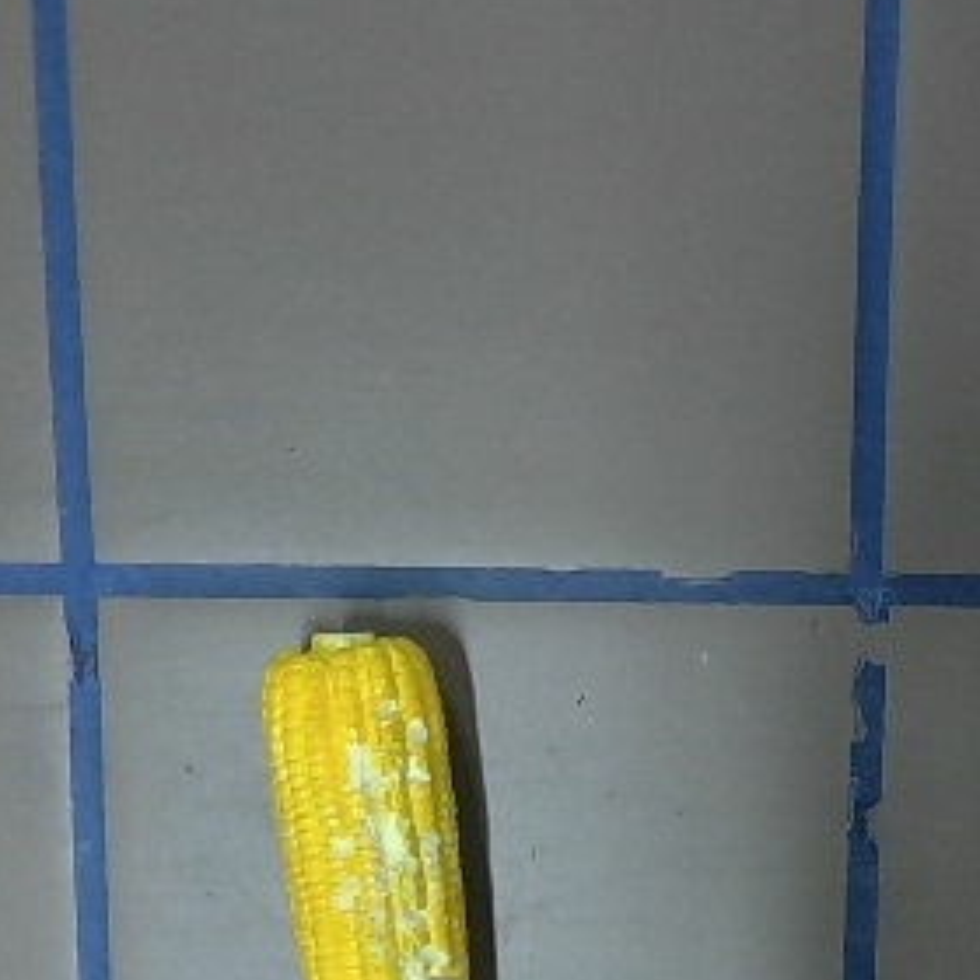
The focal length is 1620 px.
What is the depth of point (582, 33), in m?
0.464
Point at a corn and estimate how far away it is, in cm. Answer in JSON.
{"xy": [355, 719], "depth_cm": 46.4}
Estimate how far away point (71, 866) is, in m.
0.505
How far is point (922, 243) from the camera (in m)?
0.473
